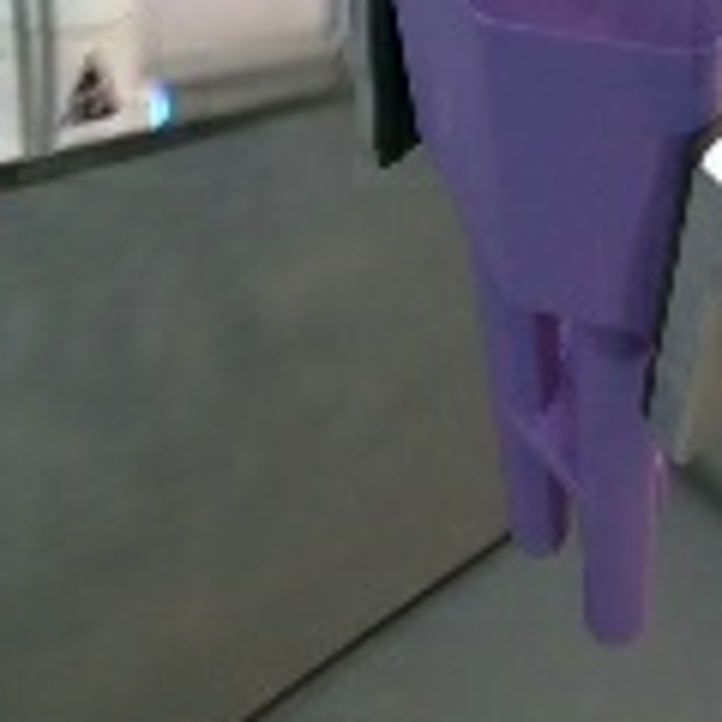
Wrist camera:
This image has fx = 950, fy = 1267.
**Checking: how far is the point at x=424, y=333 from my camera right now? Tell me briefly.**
Roughly 54.4cm.

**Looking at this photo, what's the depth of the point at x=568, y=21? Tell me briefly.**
11.6cm or so.

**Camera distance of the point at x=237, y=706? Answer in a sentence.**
It's about 45.4cm away.

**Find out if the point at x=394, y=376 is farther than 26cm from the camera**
yes

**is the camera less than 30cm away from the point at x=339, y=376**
no

